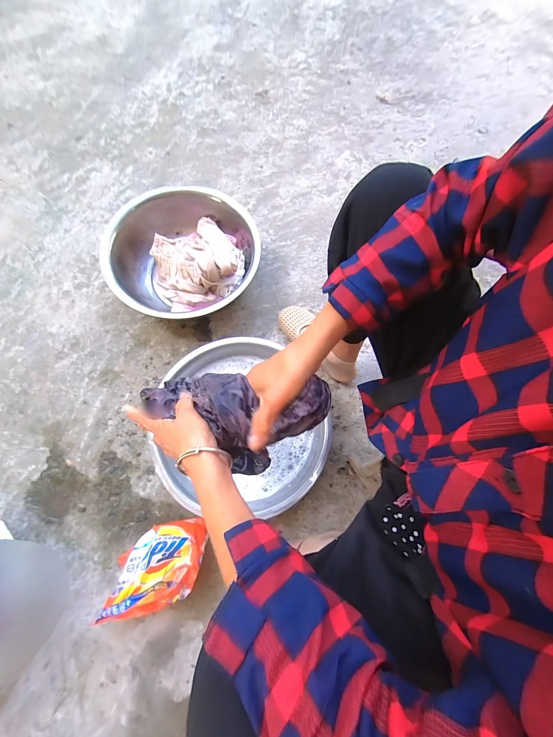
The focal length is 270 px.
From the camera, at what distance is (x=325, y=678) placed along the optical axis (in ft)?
0.550

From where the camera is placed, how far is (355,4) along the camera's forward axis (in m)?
1.361

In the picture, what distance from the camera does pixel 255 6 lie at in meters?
1.278

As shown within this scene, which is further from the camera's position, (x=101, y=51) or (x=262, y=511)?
(x=101, y=51)

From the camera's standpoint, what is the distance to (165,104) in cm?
99.2

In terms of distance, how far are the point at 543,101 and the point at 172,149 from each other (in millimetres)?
1469

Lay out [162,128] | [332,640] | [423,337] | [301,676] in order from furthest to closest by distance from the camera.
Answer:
[162,128]
[423,337]
[332,640]
[301,676]

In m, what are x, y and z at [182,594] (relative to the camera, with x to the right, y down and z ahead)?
(-0.168, 0.404, 0.484)

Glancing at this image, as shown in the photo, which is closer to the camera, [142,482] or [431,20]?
[142,482]

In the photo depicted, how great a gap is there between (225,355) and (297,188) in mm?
654

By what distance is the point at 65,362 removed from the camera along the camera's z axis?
2.242 feet

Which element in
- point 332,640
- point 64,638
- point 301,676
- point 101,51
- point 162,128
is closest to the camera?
point 301,676

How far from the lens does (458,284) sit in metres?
0.337

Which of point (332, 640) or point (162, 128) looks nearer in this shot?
point (332, 640)

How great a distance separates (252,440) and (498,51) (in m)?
1.911

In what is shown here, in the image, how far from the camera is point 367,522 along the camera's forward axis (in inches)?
13.69

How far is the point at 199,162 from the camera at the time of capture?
913mm

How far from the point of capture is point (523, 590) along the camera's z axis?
0.508 feet

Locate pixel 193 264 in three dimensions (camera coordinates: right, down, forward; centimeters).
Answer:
(-19.3, -24.1, 62.8)

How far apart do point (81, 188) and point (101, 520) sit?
964mm

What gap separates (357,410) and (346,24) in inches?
73.43

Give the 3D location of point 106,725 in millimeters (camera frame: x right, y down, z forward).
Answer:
(-288, 605, 457)

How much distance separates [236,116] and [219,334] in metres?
0.887
